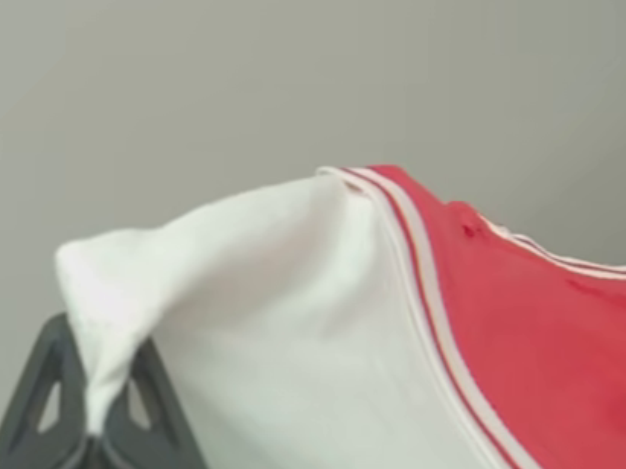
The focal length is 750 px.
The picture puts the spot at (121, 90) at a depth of 404 millimetres.
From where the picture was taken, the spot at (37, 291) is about 418 millimetres away.
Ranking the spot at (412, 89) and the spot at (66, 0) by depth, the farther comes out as the spot at (412, 89).
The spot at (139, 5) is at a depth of 392 millimetres.
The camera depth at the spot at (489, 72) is 548 millimetres.
